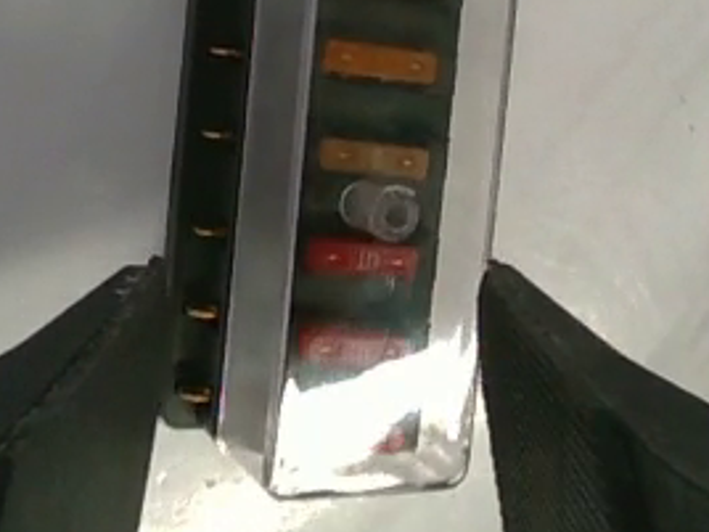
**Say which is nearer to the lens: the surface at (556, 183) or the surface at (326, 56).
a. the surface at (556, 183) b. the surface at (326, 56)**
b. the surface at (326, 56)

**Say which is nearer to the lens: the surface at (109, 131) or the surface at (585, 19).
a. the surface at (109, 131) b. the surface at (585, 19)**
a. the surface at (109, 131)

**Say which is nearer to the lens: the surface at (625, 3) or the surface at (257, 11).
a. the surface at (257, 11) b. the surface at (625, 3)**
a. the surface at (257, 11)

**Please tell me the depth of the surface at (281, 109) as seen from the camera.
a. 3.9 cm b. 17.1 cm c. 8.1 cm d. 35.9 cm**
b. 17.1 cm

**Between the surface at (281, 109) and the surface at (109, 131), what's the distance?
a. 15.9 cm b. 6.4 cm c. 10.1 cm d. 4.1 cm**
d. 4.1 cm

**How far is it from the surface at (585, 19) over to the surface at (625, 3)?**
1.1 cm

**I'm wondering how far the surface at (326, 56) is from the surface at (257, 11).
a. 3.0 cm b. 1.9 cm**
b. 1.9 cm

